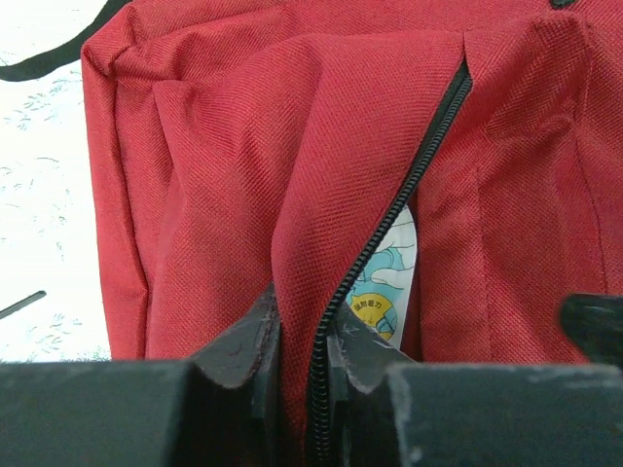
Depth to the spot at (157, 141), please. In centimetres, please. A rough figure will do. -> 19 centimetres
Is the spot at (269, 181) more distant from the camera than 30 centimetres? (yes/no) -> no
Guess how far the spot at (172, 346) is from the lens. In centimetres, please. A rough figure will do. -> 15 centimetres
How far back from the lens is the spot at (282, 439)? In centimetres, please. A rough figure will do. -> 10 centimetres
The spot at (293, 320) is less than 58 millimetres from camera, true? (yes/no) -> no
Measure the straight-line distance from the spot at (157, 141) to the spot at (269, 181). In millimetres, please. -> 67 millimetres
